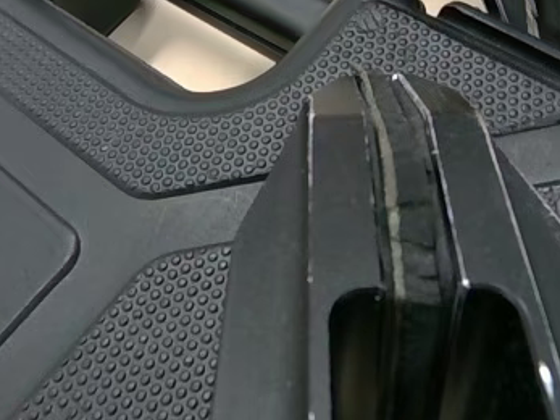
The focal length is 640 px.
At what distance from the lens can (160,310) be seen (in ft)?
0.310

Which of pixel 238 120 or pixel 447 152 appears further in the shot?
pixel 238 120

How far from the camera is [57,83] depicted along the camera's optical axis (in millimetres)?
121

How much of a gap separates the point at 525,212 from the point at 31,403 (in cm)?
7.1

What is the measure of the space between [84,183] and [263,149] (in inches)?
1.20

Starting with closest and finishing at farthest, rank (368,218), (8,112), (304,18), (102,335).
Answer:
(368,218)
(102,335)
(8,112)
(304,18)

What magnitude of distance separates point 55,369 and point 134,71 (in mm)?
53

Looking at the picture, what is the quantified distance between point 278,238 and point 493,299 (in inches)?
0.84

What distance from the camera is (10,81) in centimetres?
12.4

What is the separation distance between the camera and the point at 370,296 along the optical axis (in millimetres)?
57

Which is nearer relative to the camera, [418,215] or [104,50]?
[418,215]

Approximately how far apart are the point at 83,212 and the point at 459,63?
0.066 metres

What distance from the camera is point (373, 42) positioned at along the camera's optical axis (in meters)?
0.108

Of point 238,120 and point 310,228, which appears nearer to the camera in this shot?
point 310,228

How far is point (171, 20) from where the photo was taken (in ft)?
0.620

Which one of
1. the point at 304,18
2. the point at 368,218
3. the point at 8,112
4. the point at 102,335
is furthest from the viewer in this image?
the point at 304,18

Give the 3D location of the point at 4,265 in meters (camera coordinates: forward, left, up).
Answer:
(0.105, 0.043, -0.008)

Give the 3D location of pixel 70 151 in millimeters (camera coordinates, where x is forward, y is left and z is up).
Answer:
(113, 36, 10)

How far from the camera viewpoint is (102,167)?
0.109 m

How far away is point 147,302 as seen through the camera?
0.314ft

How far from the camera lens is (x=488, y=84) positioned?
0.099 metres

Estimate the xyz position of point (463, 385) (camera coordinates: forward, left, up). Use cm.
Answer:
(6.1, -1.8, -1.7)

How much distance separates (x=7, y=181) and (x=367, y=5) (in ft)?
0.227
